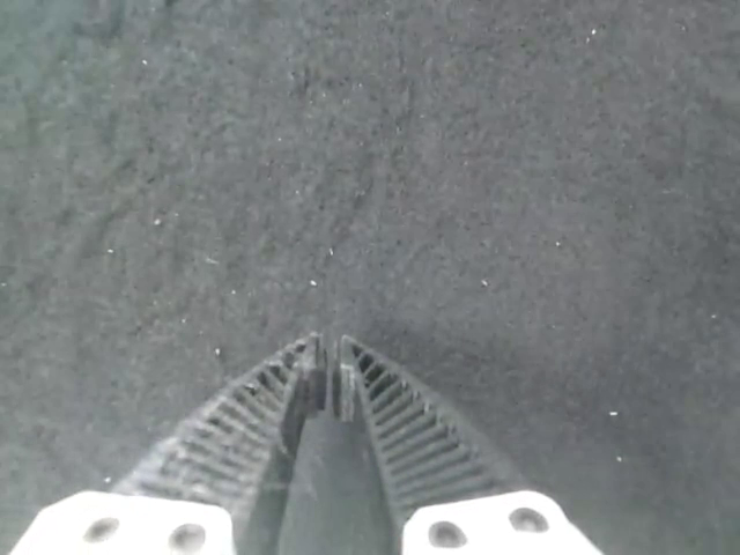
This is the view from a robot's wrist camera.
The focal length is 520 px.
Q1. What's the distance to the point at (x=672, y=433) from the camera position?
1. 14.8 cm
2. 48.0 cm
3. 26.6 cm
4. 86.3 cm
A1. 1

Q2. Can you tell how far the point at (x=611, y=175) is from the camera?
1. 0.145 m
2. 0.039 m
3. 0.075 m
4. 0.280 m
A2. 1

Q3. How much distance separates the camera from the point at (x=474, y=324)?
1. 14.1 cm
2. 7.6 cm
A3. 1

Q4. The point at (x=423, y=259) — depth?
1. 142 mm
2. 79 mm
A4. 1

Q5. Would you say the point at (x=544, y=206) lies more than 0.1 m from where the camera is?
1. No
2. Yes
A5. 2

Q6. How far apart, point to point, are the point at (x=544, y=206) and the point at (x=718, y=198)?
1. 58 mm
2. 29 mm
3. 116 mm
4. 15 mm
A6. 1

